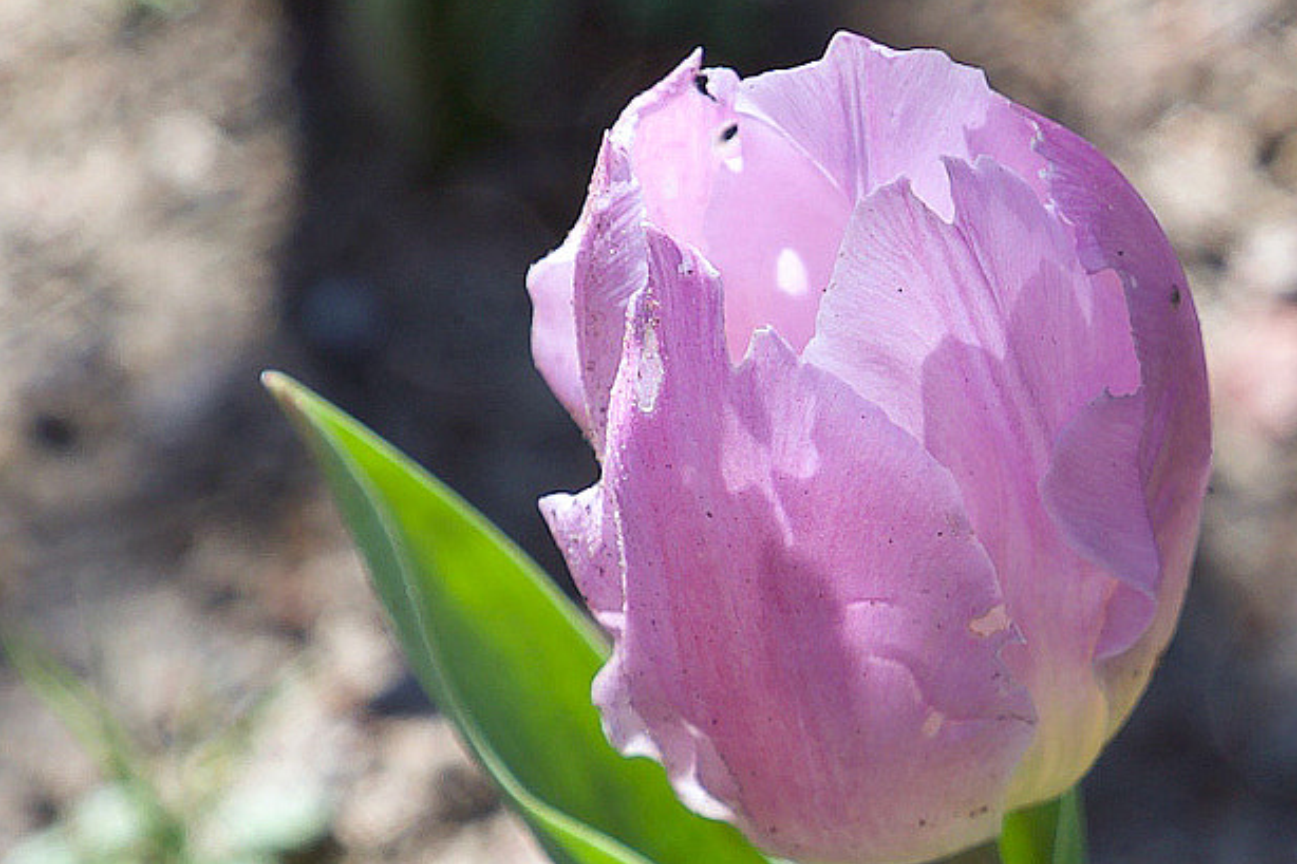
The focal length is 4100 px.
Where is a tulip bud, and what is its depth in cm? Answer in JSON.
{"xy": [871, 446], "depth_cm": 27.4}
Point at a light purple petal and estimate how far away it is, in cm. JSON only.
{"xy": [797, 605], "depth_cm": 27.8}
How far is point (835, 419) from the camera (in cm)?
27.4
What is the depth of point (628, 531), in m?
0.278
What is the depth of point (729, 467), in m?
0.276
